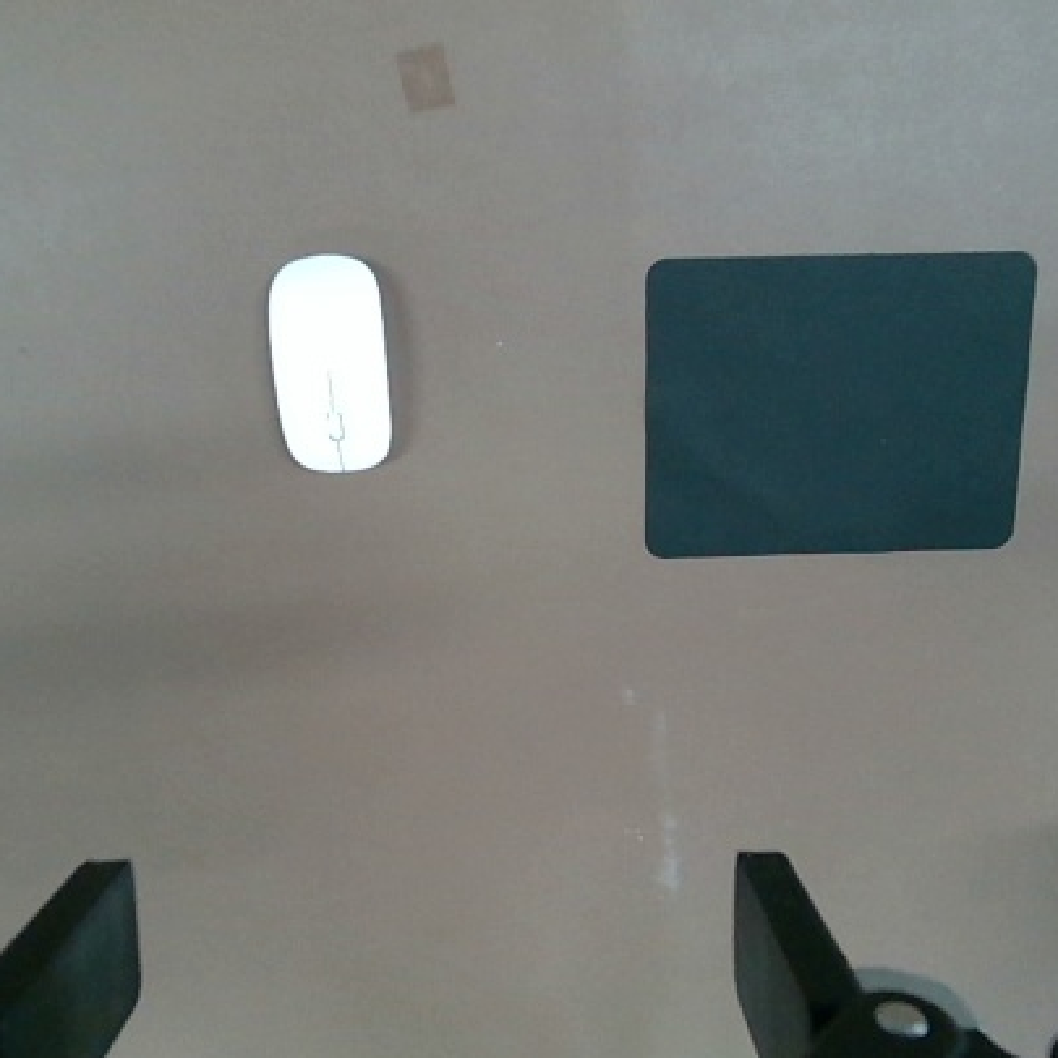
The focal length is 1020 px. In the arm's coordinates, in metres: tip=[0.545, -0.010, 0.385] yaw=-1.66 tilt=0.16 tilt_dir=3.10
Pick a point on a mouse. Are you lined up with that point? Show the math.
Mouse: at (325, 296)
Spot straight below the gripper: (479, 428)
Error right in the picture ≈ -0.078 m
Error up in the picture ≈ 0.071 m
Picture right, in the arm's axes = (cos(yaw), sin(yaw)) = (cos(-1.66), sin(-1.66)) = (-0.089, -0.996)
Picture up, in the arm's axes = (-sin(yaw), cos(yaw)) = (0.996, -0.089)
Move = error right * picture right + error up * picture up = -0.078 * (-0.089, -0.996) + 0.071 * (0.996, -0.089) = (0.078, 0.071) m
New position = tip + move = (0.545, -0.010) + (0.078, 0.071) = (0.623, 0.061) m
Distance to move = sqrt(0.078^2 + 0.071^2) = 0.105 m
Lined up (within 0.02 m)? 0.105 >= 0.02, so no
